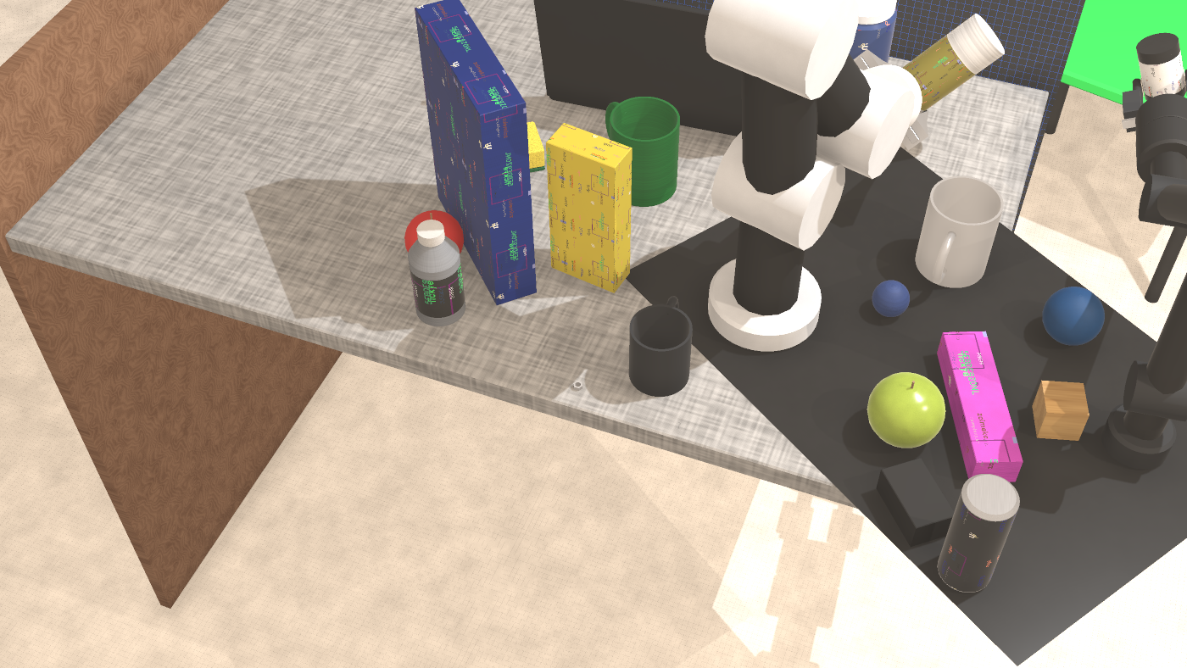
1. how far away is the box at (978, 405) from the camera in this shot
The depth is 147 cm.
2. I want to know how far the spot at pixel (1139, 630) is from the spot at pixel (1152, 331).
Roughly 70 cm.
3. Say the depth of the ball at (890, 298).
Close to 157 cm.
4. I need the actual distance from the spot at pixel (953, 245) to the ball at (890, 298), not the on-screen one.
About 10 cm apart.
5. Depth reading at the bottle at (436, 275)?
I'd estimate 154 cm.
6. Who's farther from the camera here, the spot at pixel (1017, 12) or the spot at pixel (1152, 331)?
the spot at pixel (1152, 331)
7. More than 300 cm between the camera and the spot at pixel (953, 245)?
No
8. Depth estimate for the spot at pixel (886, 394), please.
Looks like 144 cm.
